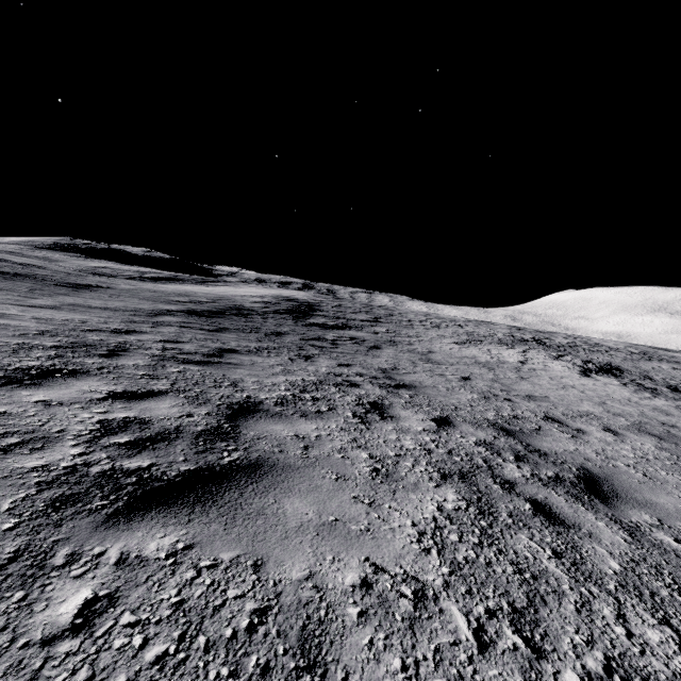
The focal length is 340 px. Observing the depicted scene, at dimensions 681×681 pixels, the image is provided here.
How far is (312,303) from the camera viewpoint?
27344 mm

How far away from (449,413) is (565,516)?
2994 mm

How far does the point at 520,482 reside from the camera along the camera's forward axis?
11.2 feet

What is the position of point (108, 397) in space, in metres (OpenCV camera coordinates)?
(-2.34, 0.57, 3.43)

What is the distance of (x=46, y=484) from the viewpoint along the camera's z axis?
1.92 m

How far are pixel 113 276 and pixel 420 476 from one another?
3729 centimetres

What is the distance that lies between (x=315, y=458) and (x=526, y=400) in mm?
7374

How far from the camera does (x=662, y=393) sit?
14.3 m

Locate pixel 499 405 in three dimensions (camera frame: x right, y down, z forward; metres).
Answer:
(3.48, 1.43, 7.45)

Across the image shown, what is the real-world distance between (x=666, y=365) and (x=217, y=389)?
3270 cm

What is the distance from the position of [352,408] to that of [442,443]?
4.51 feet

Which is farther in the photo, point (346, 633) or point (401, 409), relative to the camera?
point (401, 409)

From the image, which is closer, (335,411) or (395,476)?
(395,476)

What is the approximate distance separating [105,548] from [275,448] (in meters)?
1.56

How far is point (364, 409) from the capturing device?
16.6ft

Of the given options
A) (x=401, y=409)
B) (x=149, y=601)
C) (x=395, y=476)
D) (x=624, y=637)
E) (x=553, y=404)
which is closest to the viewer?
(x=149, y=601)

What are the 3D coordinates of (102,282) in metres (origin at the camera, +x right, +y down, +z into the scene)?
(-12.43, -3.03, 17.80)

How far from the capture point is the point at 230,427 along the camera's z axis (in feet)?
10.9

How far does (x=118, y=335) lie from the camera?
6824 mm

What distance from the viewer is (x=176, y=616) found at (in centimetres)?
132

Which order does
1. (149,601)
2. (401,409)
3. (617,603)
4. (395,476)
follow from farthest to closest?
(401,409) > (395,476) > (617,603) > (149,601)

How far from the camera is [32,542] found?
1.52 m

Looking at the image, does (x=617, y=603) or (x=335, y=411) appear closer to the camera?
(x=617, y=603)
